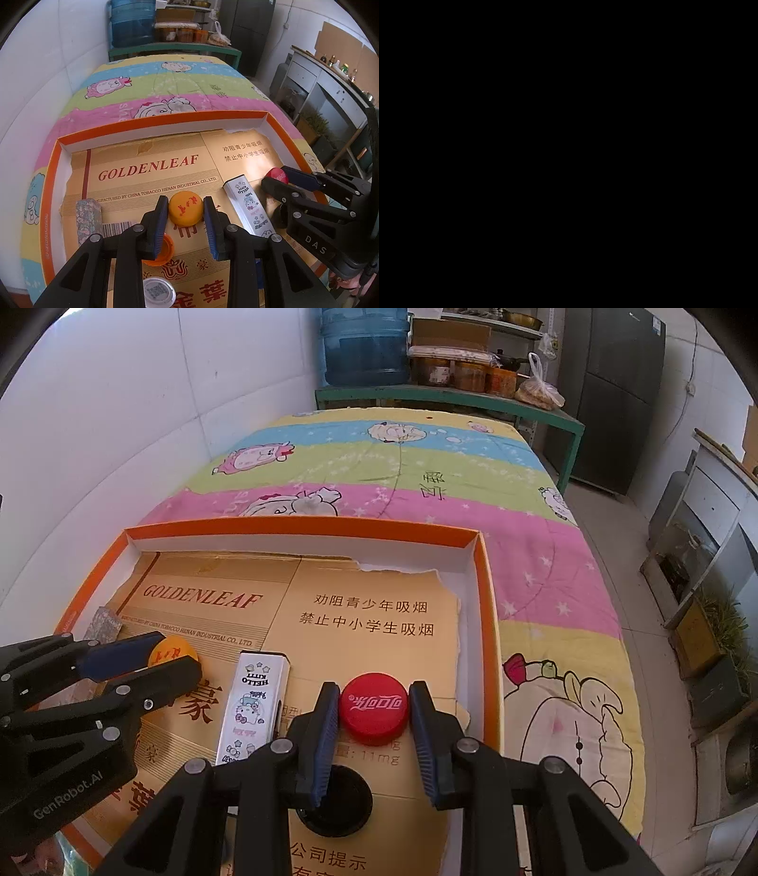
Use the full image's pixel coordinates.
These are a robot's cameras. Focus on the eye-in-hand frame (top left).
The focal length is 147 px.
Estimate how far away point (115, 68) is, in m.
0.354
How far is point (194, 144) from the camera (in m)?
0.177
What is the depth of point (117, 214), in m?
0.119
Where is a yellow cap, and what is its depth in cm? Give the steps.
Location: (186, 211)
Edges: (185, 190), (187, 227)
Size in the image = √((187 - 185)² + (227 - 190)²) = 37 px
Actual size ≈ 3.1 cm
Distance = focal length × actual size / size in the image = 147 × 3.1 / 37 = 12.3 cm
